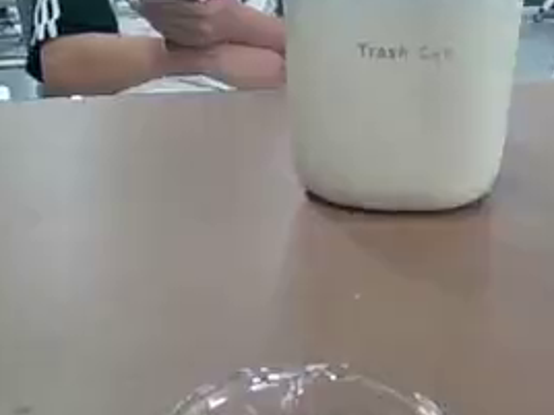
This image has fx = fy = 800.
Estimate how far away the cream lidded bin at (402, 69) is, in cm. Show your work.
Real size ≈ 12.4 cm
Edges: (284, 8), (521, 8)
Size in pixels = 521 - 284 = 237 px
Depth = focal length · real size / size in pixels = 800 · 12.4 / 237 = 41.9 cm
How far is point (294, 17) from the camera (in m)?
0.420
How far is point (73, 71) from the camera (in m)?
1.152
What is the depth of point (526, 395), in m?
0.299
